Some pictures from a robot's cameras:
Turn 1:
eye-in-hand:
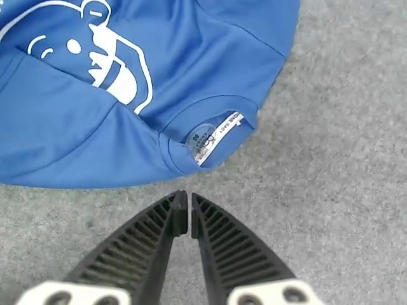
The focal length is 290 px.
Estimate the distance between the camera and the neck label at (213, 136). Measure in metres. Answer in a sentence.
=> The depth is 0.267 metres.
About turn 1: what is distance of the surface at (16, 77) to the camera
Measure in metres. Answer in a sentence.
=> Its depth is about 0.242 metres.
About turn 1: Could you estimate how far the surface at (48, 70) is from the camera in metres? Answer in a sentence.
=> The surface at (48, 70) sits about 0.245 metres away.
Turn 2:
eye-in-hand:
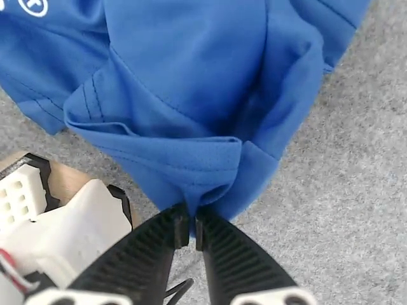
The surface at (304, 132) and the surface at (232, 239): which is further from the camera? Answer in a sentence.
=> The surface at (304, 132) lies farther out.
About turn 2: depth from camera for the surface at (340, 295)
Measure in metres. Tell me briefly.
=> 0.269 metres.
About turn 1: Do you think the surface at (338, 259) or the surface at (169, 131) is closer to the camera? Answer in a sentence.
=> The surface at (169, 131) sits closer.
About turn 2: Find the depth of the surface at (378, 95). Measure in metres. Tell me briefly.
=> Roughly 0.204 metres from the viewpoint.
